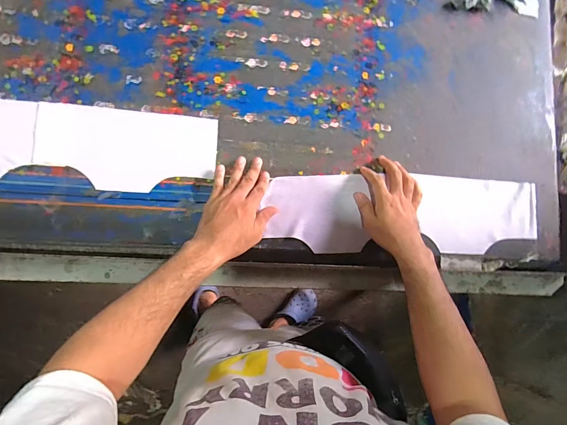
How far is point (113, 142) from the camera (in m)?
0.553
